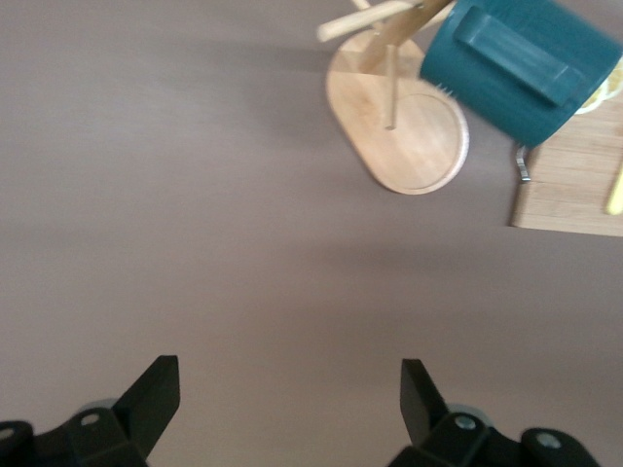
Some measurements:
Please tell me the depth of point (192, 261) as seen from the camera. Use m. 0.511m
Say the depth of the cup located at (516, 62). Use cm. 22.0cm
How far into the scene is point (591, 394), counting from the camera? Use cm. 61.3cm
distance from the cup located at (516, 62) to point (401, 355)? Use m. 0.449m
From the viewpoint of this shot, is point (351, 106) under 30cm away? No
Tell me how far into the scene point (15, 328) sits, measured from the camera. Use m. 0.513m
